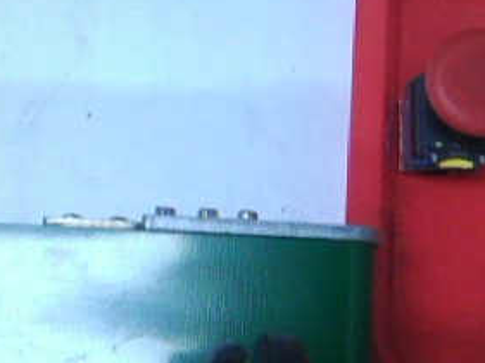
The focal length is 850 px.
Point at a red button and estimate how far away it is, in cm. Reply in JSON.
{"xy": [482, 75], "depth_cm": 28.6}
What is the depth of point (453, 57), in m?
0.29
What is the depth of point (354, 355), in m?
0.27
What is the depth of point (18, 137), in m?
0.35
